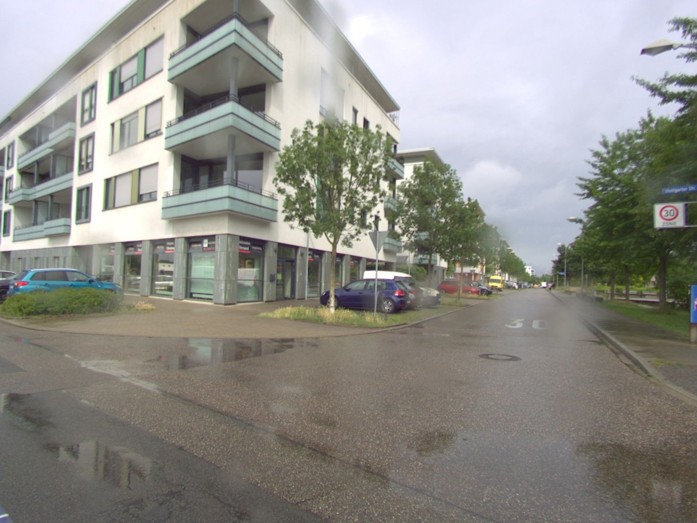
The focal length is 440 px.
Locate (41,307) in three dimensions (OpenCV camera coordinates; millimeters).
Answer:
(-10024, 1474, 13795)

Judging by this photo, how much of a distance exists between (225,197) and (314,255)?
31.3ft

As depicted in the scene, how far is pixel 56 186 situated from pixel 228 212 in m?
25.0

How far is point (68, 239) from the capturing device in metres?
32.0

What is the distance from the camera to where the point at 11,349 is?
8.02 metres

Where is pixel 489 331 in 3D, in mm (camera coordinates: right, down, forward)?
(4402, 2141, 14322)

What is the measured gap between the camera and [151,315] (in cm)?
1548

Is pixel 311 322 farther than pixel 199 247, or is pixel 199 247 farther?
pixel 199 247

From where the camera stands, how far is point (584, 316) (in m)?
20.5

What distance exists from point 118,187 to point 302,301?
13.8 m

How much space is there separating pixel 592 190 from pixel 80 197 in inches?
1323

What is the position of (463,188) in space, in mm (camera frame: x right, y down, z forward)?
(7292, -4528, 28991)

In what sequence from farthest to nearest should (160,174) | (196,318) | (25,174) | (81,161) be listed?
(25,174)
(81,161)
(160,174)
(196,318)

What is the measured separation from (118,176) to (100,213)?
3.31 meters

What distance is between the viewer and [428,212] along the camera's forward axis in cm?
2690

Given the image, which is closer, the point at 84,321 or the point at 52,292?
the point at 84,321

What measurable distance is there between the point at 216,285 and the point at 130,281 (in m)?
10.1

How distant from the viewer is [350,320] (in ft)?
48.9

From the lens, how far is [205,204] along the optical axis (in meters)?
19.5

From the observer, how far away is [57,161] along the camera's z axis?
36366 mm

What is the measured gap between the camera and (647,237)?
2579cm

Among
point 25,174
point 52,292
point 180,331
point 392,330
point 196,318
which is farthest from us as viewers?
point 25,174

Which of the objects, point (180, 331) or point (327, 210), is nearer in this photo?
point (180, 331)
